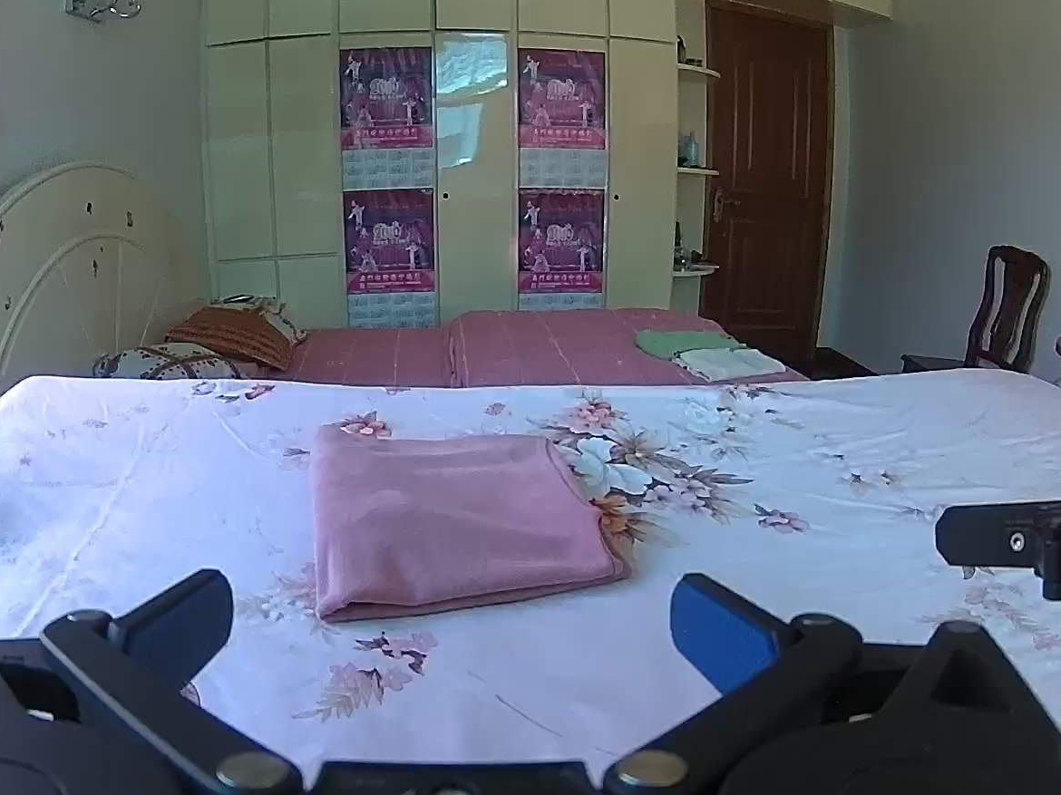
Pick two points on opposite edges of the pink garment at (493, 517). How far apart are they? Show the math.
Actual span ≈ 22.5 cm
Edges: (313, 524), (601, 514)
Span in pixels = sqrt((601 - 313)^2 + (524 - 514)^2) = 288 px
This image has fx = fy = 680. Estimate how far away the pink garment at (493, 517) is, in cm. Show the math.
Distance from the camera = focal length * actual span / span in pixels = 680 * 22.5 / 288 = 53.1 cm
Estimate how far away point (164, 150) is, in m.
2.10
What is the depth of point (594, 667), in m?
0.41
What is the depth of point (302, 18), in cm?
235.9
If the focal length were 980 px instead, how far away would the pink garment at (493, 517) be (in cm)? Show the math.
Distance from the camera = focal length * actual span / span in pixels = 980 * 22.5 / 288 = 76.6 cm
